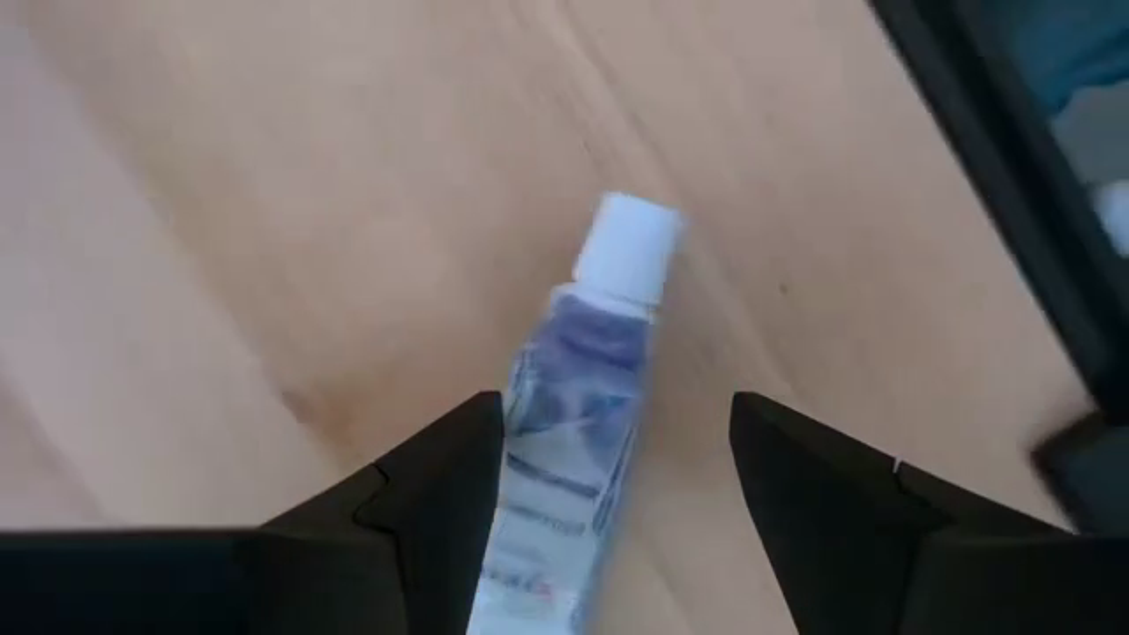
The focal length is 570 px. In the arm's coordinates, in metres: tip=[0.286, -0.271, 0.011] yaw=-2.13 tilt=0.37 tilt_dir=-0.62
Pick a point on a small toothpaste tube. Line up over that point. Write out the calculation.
Small toothpaste tube: at (568, 415)
Going straight down, the gripper lands at: (621, 422)
Offset right in the picture ≈ -0.009 m
Offset up in the picture ≈ 0.001 m
Picture right, in the arm's axes = (cos(yaw), sin(yaw)) = (cos(-2.13), sin(-2.13)) = (-0.531, -0.848)
Picture up, in the arm's axes = (-sin(yaw), cos(yaw)) = (0.848, -0.531)
Move = offset right × picture right + offset up × picture up = -0.009 × (-0.531, -0.848) + 0.001 × (0.848, -0.531) = (0.006, 0.007) m
Target = tip + move = (0.286, -0.271) + (0.006, 0.007) = (0.292, -0.264) m
Distance to move = √(0.006² + 0.007²) = 0.009 m
Lined up to begin with (within 0.02 m)? 0.009 < 0.02, so yes
